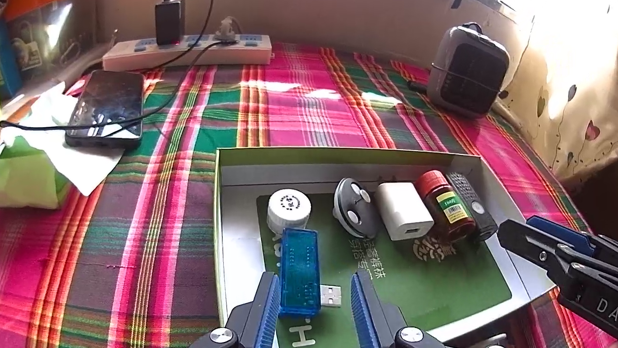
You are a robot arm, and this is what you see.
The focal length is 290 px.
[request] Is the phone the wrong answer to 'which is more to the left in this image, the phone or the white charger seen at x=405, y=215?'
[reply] no
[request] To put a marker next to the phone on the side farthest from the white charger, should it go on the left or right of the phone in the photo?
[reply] left
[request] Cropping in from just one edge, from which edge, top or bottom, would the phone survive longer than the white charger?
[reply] bottom
